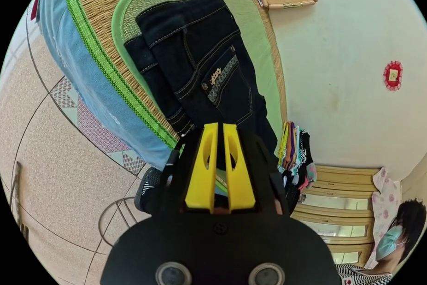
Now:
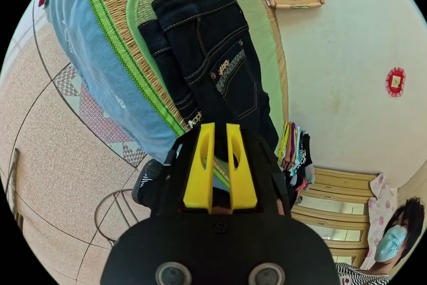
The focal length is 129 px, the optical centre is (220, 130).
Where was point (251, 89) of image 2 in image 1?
[245, 95]
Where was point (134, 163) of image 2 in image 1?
[134, 171]
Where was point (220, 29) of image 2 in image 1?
[210, 37]
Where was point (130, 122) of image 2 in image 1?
[125, 136]
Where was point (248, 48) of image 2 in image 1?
[241, 53]
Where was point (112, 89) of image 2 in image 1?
[105, 107]
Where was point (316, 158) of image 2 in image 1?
[317, 156]
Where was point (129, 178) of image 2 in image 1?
[130, 186]
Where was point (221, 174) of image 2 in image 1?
[220, 182]
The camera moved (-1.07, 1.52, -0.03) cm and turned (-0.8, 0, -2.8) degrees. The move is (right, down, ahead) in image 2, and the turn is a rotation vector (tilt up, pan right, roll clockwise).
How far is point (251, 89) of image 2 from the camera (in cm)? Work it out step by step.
Match in image 1: (245, 95)
Lens distortion: small
Without the rotation = (245, 95) rotated by (0.8, 0, 2.8) degrees = (247, 94)
Disparity in y = 94 − 89 = 5 px, too small to triangulate
Estimated depth ≈ 32.8 cm
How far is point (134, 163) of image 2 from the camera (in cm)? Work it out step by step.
Match in image 1: (134, 171)
Lens distortion: too large to triangulate
Estimated depth ≈ 66.4 cm
